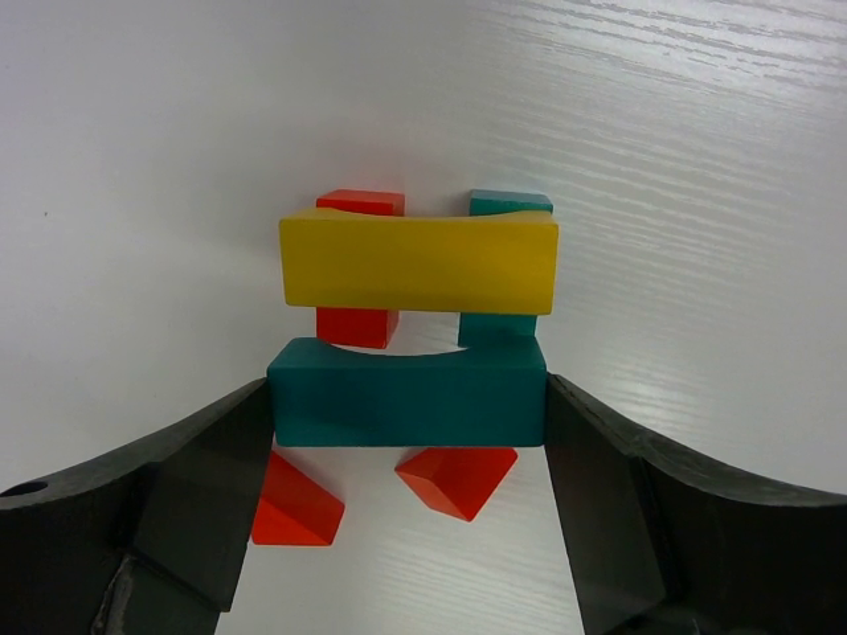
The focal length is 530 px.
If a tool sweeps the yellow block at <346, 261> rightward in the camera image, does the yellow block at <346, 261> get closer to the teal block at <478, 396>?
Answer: yes
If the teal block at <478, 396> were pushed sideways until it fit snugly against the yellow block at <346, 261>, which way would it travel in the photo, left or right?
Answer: left
